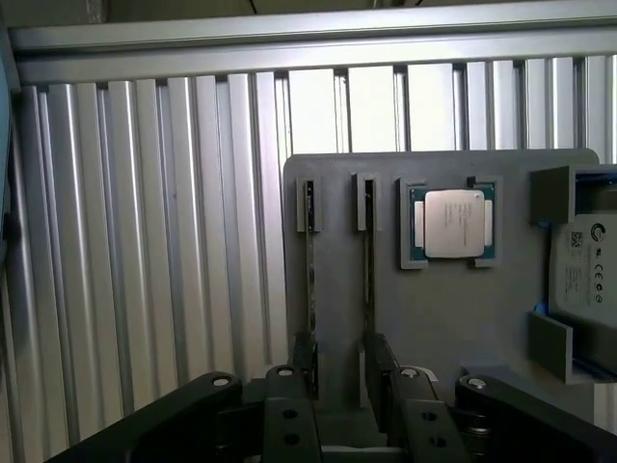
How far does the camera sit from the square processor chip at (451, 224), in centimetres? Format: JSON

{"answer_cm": 23.5}

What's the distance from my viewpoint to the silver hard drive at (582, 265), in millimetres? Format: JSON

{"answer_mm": 215}

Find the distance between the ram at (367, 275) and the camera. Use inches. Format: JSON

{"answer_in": 9.5}

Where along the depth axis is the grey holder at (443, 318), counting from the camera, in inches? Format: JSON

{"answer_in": 9.9}

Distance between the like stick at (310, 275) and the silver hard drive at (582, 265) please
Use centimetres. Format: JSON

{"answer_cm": 15.8}

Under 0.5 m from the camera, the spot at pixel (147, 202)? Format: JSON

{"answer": true}

